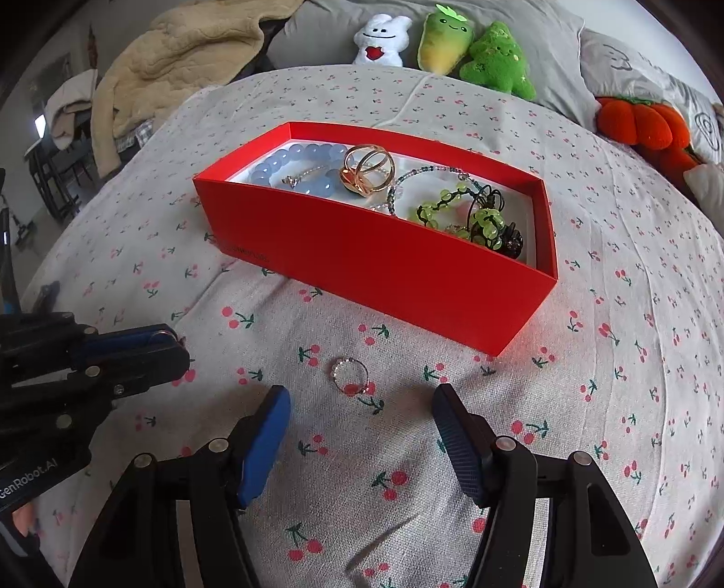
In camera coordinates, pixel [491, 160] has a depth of 139 mm.
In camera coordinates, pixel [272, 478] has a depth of 89 mm.
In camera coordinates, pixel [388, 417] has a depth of 106 mm.
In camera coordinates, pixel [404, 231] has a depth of 96 mm.
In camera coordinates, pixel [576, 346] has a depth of 118 mm.
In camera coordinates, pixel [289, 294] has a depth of 145 mm.
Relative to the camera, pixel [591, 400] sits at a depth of 99 mm.
